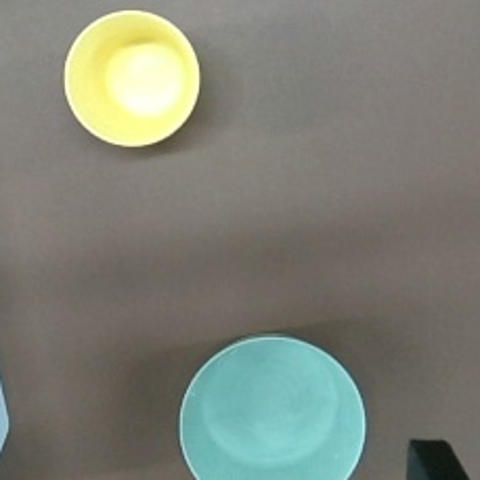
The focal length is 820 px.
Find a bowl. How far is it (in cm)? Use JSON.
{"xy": [275, 426], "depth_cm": 55.8}
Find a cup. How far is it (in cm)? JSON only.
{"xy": [133, 78], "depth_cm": 52.8}
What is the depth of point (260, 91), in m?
0.537
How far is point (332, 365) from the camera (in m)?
0.547
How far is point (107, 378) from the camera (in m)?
0.561
